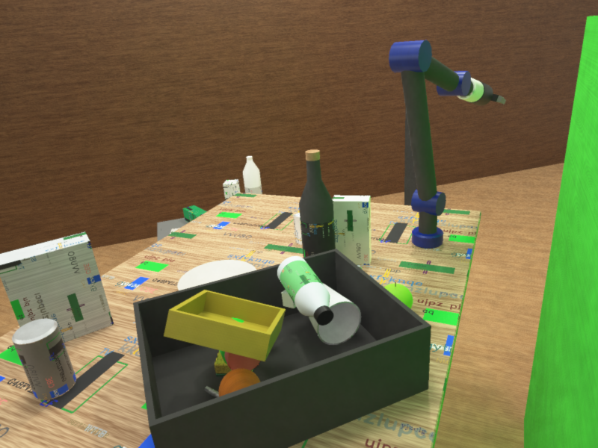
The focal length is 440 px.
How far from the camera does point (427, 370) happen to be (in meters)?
0.673

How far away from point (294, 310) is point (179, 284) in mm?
302

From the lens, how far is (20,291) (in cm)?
80.8

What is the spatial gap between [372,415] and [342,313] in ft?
0.737

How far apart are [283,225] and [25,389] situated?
0.777m

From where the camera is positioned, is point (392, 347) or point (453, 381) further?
point (453, 381)

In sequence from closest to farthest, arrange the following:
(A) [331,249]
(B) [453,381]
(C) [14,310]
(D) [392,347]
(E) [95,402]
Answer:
(D) [392,347]
(E) [95,402]
(C) [14,310]
(A) [331,249]
(B) [453,381]

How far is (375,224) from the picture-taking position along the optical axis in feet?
4.268

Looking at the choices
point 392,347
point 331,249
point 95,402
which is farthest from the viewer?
point 331,249

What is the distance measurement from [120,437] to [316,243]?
0.519 m

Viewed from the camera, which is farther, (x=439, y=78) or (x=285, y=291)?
(x=439, y=78)

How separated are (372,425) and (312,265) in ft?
1.095

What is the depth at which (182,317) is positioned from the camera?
59.6 centimetres

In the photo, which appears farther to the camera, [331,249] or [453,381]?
[453,381]

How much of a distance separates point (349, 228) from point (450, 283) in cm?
25.7

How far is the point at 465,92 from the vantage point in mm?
1114

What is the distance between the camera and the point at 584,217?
0.826 m

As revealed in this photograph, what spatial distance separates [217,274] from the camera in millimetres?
1084

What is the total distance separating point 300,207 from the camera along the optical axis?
3.150 ft

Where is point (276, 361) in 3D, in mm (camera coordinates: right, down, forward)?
(-39, 242, 771)

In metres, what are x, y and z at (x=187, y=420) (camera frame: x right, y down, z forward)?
(-0.134, 0.237, 0.529)

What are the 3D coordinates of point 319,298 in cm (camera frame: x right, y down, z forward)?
(3.4, 12.2, 72.1)

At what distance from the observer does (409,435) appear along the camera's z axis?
61.2cm
